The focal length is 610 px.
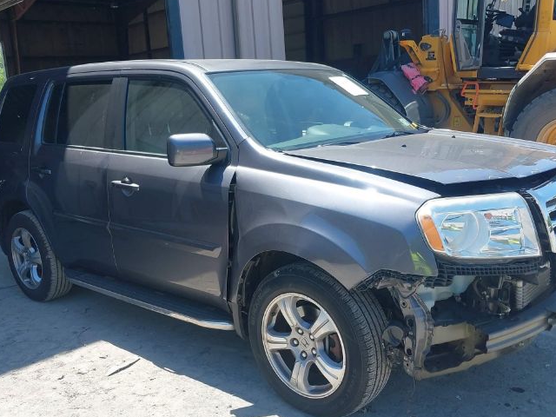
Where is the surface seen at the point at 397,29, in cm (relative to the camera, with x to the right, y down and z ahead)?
(340, -508, 1741)

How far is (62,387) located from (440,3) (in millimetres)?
10220

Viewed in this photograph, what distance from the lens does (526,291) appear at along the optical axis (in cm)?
291

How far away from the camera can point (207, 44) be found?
319 inches

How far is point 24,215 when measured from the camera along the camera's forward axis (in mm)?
4860

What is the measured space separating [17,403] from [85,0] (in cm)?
2017

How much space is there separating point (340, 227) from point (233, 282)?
82cm

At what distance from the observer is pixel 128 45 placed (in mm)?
22928

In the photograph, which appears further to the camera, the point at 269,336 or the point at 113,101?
the point at 113,101

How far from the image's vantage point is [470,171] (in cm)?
290

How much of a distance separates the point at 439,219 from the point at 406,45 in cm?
794

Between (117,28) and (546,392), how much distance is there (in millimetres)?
22414

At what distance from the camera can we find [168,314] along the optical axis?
362cm

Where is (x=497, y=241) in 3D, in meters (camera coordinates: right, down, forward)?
(0.95, 0.15, 2.67)

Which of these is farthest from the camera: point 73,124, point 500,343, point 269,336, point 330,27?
point 330,27

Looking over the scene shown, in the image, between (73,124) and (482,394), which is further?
(73,124)

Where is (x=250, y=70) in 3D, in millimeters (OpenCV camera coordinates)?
(-179, -896, 3946)

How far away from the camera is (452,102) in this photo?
9.42 m

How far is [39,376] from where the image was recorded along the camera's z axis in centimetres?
374

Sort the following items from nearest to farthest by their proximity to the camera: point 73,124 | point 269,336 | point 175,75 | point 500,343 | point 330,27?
point 500,343, point 269,336, point 175,75, point 73,124, point 330,27

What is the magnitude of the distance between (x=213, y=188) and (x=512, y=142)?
1842 mm

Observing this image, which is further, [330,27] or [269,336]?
[330,27]

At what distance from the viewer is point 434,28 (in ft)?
37.4
